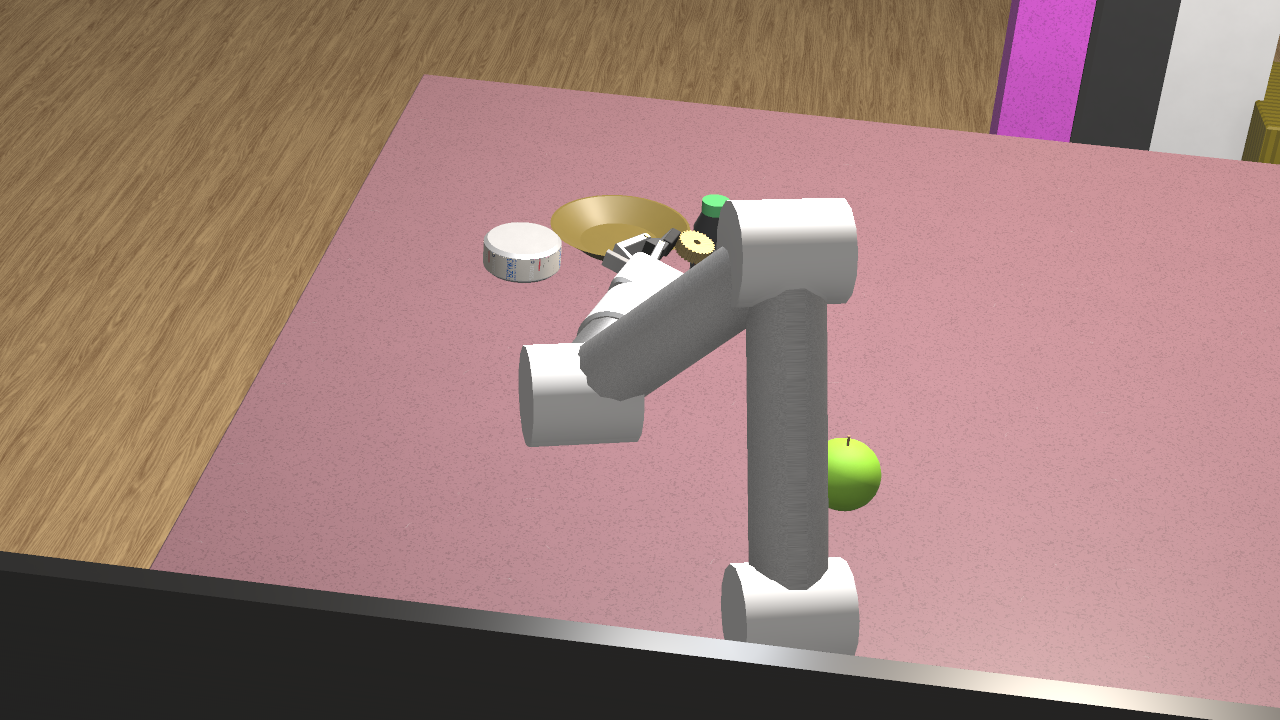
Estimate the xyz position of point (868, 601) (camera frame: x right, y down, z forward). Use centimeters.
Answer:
(19.5, 20.6, 168.4)

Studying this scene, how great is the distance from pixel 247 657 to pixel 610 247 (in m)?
1.001

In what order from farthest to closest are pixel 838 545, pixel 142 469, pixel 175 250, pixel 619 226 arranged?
pixel 175 250 > pixel 142 469 > pixel 619 226 > pixel 838 545

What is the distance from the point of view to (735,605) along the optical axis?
1481mm

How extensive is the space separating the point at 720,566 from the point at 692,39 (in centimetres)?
348.2

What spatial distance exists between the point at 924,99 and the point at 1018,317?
2.739m

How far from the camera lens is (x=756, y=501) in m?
1.468

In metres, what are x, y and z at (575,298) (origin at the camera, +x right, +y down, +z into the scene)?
(-0.069, -0.066, 2.114)

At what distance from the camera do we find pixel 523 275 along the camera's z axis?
83.75 inches

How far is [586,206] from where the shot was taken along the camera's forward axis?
2269mm

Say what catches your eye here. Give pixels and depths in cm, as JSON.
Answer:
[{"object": "gear", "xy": [694, 246], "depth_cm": 174.3}]

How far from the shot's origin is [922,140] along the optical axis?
2542 mm

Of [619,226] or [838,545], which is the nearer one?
[838,545]

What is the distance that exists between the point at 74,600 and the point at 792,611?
1.677 feet

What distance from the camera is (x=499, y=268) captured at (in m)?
2.130

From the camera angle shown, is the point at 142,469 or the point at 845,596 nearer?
the point at 845,596

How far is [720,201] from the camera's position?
2.105m

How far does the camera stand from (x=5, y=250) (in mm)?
3830
